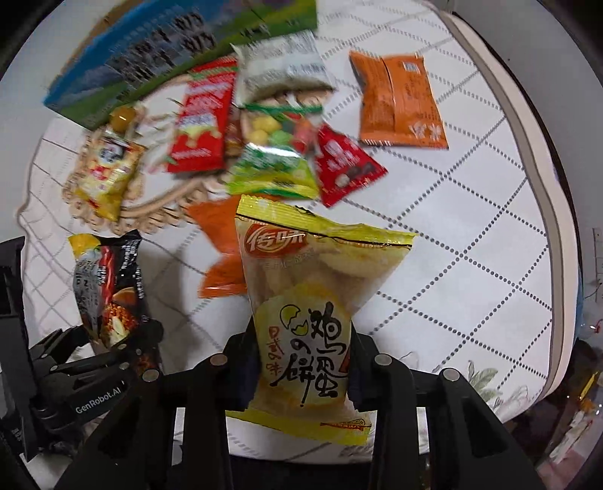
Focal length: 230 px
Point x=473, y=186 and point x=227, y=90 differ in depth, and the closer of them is point x=473, y=186.
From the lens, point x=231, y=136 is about 172 mm away.
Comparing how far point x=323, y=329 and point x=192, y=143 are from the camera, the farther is point x=192, y=143.
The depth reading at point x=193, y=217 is 180 mm.
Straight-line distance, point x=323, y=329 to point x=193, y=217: 149 mm.
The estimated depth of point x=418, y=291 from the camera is 141 mm.
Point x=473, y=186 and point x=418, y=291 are 92 mm apart.
